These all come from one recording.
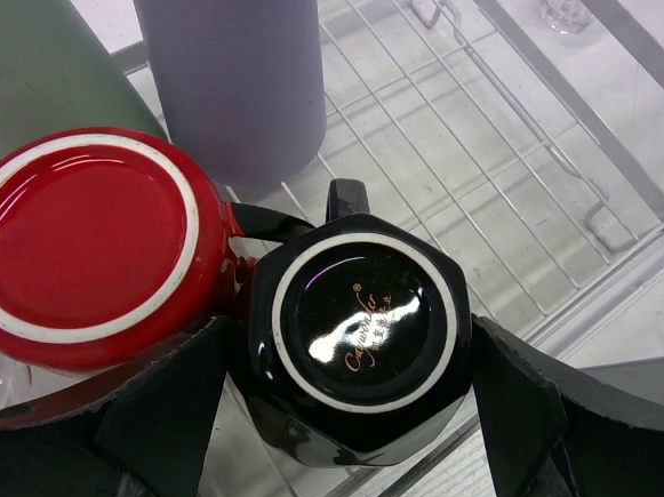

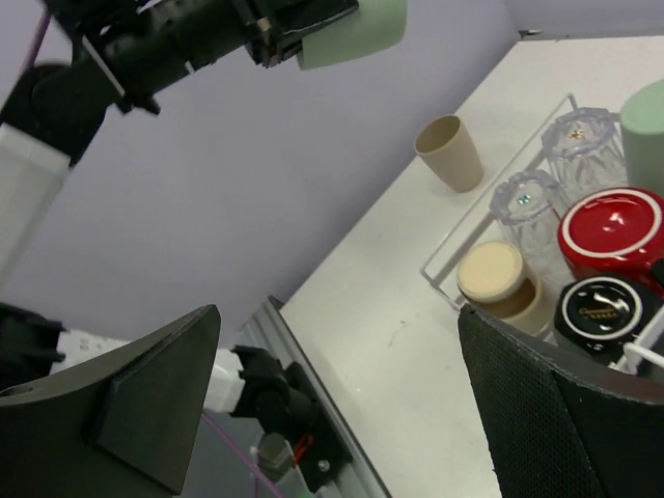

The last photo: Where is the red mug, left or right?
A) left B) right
B) right
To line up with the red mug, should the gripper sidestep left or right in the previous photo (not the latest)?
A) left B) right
A) left
